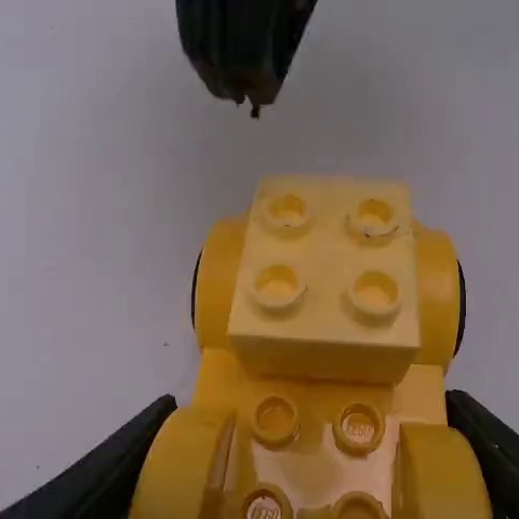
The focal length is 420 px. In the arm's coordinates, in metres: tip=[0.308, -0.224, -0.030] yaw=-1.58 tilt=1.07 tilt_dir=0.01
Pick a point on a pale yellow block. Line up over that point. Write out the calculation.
Pale yellow block: at (328, 276)
Going straight down, the gripper lands at: (312, 416)
Error right in the image: about 0.004 m
Error up in the image: about 0.016 m
Image right, in the arm's axes = (cos(yaw), sin(yaw)) = (cos(-1.58), sin(-1.58)) = (-0.009, -1.000)
Image up, in the arm's axes = (-sin(yaw), cos(yaw)) = (1.000, -0.009)
Move = error right * image right + error up * image up = 0.004 * (-0.009, -1.000) + 0.016 * (1.000, -0.009) = (0.016, -0.004) m
Target = tip + move = (0.308, -0.224) + (0.016, -0.004) = (0.324, -0.228) m
Distance to move = sqrt(0.016^2 + (-0.004)^2) = 0.016 m
Lined up before the move (within 0.02 m)? 0.016 < 0.02, so yes
